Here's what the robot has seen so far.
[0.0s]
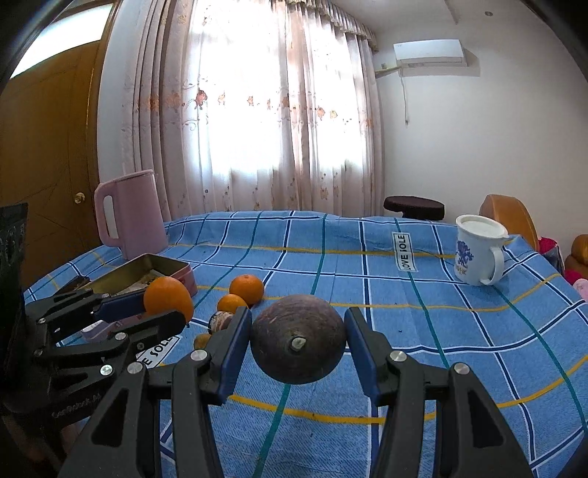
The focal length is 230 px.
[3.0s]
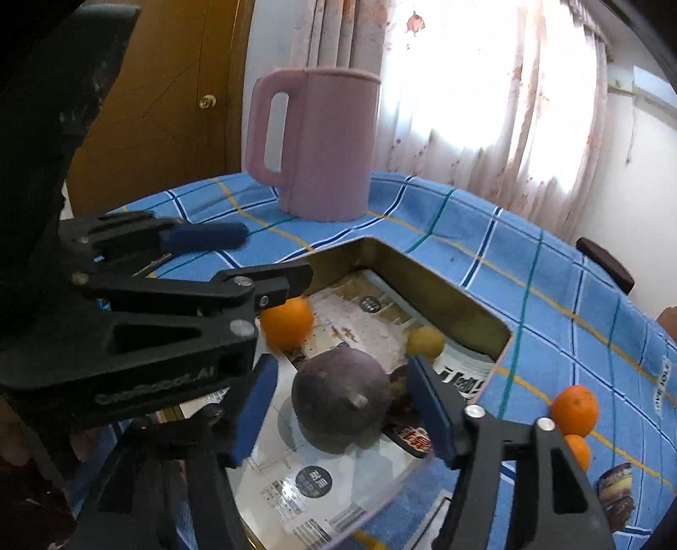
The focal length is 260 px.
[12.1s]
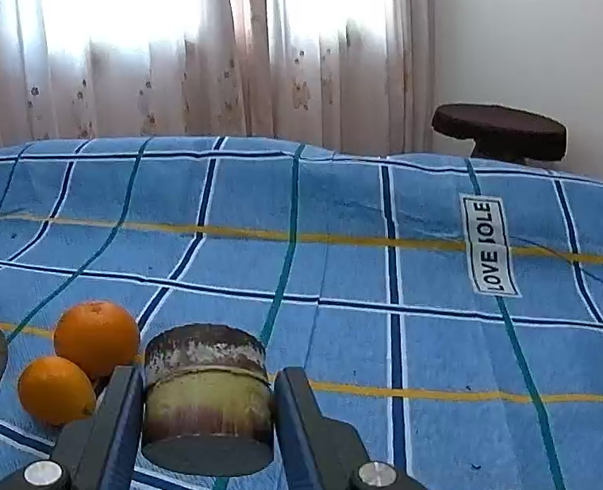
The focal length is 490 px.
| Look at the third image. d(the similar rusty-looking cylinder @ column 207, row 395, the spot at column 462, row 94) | 2.555 m |
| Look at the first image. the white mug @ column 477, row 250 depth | 0.263 m |
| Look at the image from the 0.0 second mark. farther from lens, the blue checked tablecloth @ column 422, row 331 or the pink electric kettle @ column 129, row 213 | the pink electric kettle |
